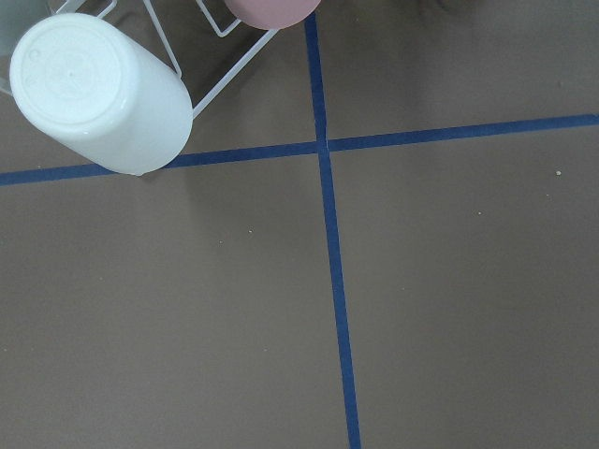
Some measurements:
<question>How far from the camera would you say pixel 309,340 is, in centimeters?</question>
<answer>About 36.5cm.</answer>
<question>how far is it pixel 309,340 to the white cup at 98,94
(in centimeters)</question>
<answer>Roughly 25.0cm in a straight line.</answer>
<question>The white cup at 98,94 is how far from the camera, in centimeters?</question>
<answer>19.4cm from the camera.</answer>
